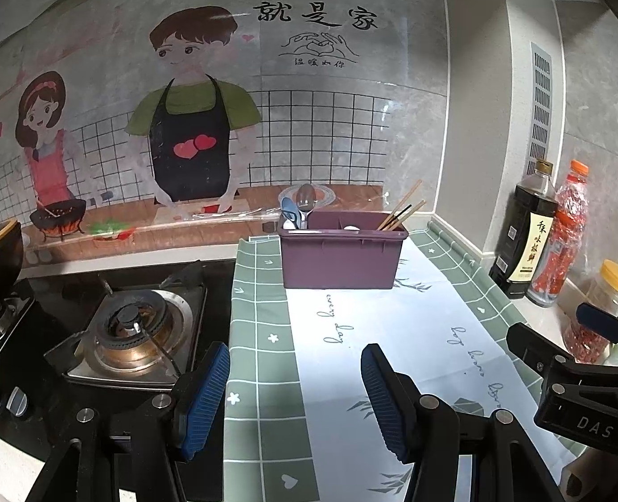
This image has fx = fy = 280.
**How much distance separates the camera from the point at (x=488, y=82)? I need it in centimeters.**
36.0 centimeters

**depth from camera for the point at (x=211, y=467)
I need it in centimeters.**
18.2 centimeters

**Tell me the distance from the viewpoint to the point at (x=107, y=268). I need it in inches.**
18.6 inches

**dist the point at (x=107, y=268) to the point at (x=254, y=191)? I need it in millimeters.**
362 millimeters

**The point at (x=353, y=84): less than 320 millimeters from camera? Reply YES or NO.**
NO

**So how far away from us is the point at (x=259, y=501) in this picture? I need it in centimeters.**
15.9 centimeters

